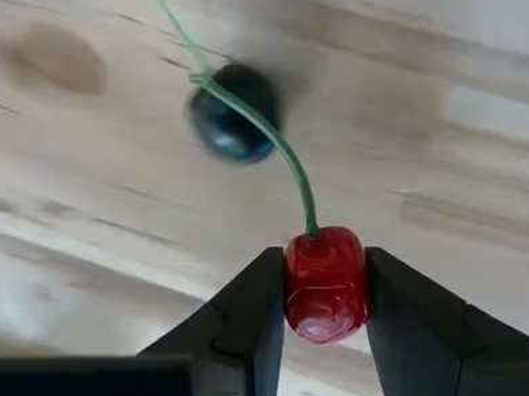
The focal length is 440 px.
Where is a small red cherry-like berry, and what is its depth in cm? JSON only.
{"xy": [328, 282], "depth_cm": 9.0}
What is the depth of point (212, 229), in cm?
13.7
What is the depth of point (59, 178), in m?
0.141
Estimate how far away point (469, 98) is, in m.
0.110
